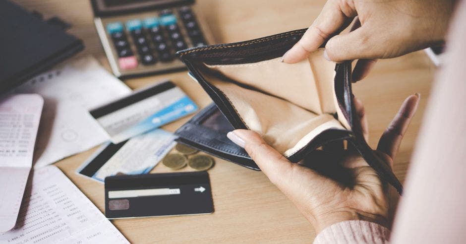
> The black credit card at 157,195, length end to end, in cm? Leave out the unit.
8.3
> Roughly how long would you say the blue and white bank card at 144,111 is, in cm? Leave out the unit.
8.3
